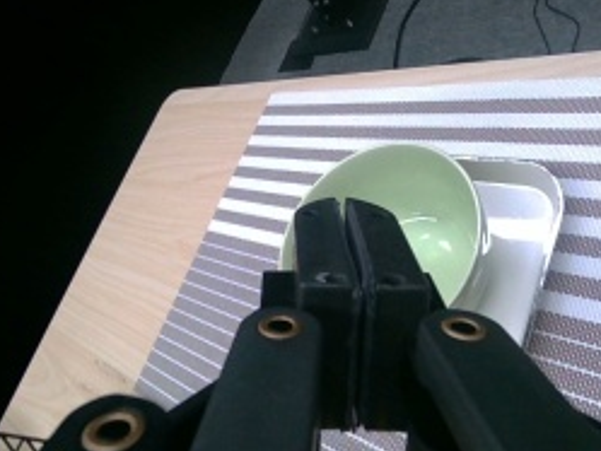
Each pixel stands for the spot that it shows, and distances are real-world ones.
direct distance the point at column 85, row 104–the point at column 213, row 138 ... 78.7cm
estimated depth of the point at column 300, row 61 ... 164.1cm
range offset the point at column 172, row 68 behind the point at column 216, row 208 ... 87.7cm
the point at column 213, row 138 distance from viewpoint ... 54.2cm
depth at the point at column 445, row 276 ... 31.1cm
